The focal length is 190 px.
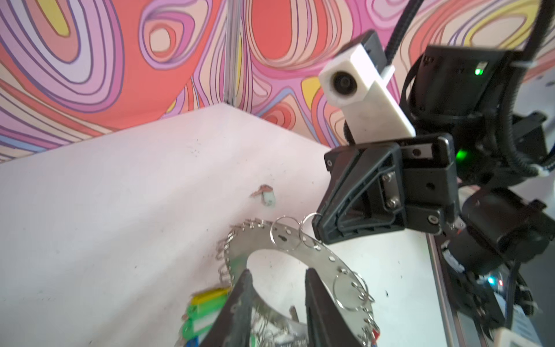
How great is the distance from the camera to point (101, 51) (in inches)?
16.54

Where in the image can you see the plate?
[285, 243]

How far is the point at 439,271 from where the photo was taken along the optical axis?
34.0cm

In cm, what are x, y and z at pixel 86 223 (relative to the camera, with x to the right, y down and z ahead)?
(-27.6, 7.1, 27.9)

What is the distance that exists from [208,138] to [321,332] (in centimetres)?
52.3

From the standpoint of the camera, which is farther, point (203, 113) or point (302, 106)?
point (302, 106)

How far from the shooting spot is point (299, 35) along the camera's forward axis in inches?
24.01

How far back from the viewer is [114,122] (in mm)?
492

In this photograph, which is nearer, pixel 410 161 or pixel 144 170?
pixel 410 161

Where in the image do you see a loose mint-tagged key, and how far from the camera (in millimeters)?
(266,195), 390 millimeters

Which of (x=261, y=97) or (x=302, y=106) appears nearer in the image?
(x=302, y=106)

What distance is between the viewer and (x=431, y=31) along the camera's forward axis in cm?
47.0

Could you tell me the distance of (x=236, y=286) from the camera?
0.080 meters

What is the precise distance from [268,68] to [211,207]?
0.546 metres

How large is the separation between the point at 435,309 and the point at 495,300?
4.43 inches

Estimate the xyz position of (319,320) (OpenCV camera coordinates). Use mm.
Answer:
(15, 49, 68)

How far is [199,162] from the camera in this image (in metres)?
0.438

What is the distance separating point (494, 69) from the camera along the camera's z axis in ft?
0.526

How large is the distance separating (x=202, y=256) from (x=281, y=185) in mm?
211
